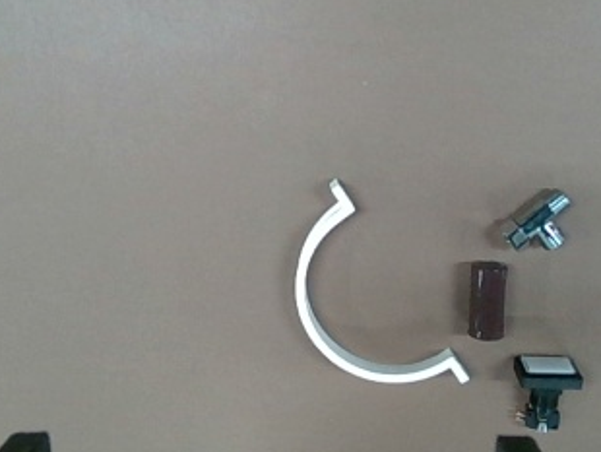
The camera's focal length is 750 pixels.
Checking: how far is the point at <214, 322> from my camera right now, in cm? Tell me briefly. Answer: Close to 65.3 centimetres.
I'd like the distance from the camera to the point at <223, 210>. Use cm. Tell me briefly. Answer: About 63.4 centimetres.
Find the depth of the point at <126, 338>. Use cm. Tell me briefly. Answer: 66.0 centimetres.
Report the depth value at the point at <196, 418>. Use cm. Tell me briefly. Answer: Approximately 67.2 centimetres.
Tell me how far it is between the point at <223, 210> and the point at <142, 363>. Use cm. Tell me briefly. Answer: Around 15.5 centimetres, point to point.
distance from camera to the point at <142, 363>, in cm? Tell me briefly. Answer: 66.4 centimetres or so.
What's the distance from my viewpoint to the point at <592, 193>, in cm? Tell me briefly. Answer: Around 61.5 centimetres.
